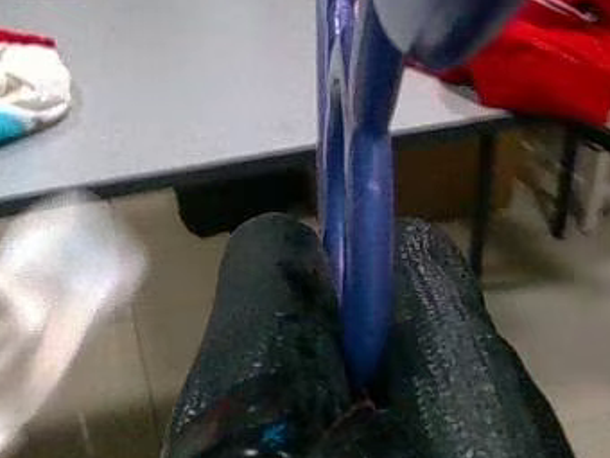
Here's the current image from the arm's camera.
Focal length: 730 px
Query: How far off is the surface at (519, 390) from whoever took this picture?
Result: 6.4 cm or so.
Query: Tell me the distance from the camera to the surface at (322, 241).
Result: 8.2 cm, roughly.
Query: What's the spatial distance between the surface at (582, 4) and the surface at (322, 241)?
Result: approx 65.3 cm
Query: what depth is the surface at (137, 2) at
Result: 90.7 cm or so.
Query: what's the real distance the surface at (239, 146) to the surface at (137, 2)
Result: It's about 50.4 cm.
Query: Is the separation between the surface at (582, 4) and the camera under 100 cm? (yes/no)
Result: Yes.
